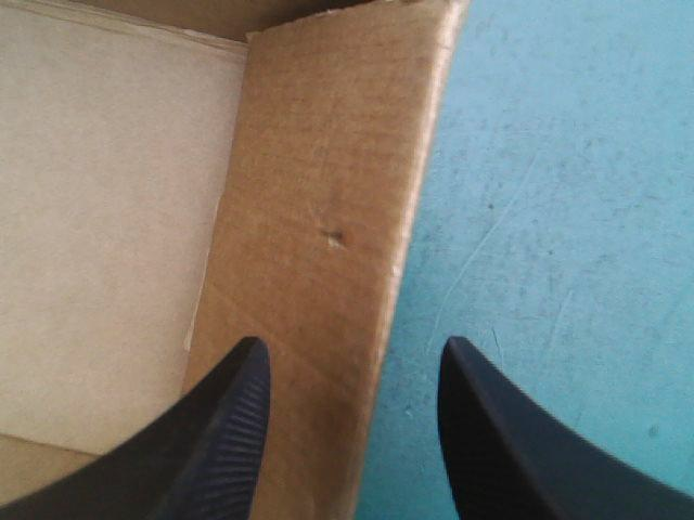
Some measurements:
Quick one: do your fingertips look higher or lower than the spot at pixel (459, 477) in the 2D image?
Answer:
higher
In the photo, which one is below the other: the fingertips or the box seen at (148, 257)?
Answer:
the fingertips
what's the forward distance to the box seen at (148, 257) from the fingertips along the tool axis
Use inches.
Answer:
3.9
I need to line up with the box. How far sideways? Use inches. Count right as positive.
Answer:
-3.2
